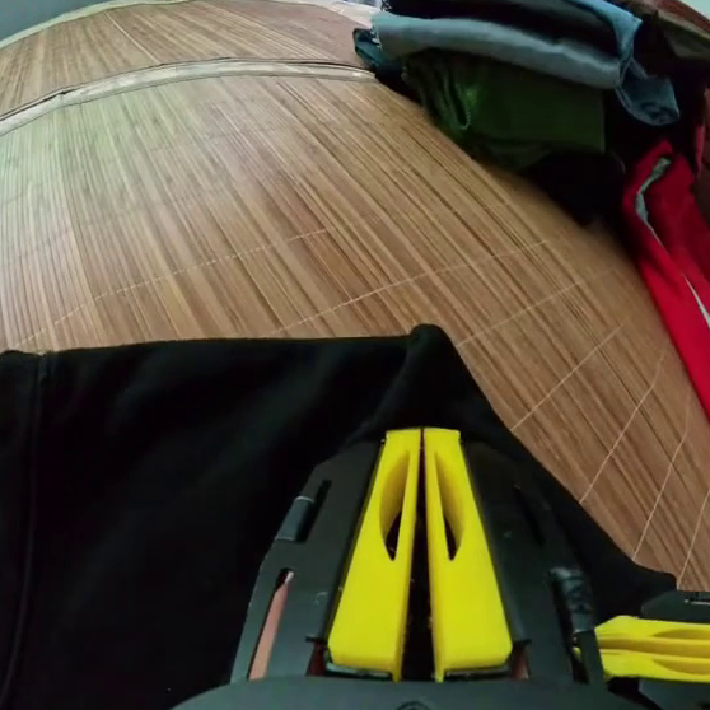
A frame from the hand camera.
Prompt: How far does the point at 348,279 lie from the point of view of this shot?
Response: 29.7 cm

Prompt: How far does the point at 216,555 lie from the point of view of this shot?
Response: 15.6 cm

Prompt: How far does the point at 281,211 lie from the point of view of this shot?
Response: 31.8 cm

Prompt: How far does the point at 671,275 lie from the point of view of this shot?
Response: 57.3 cm

Prompt: How far does the point at 250,403 lie from the point of view of this shot?
Response: 20.6 cm

Prompt: How far does the point at 178,213 lie from the point of view of this shot?
Response: 28.3 cm

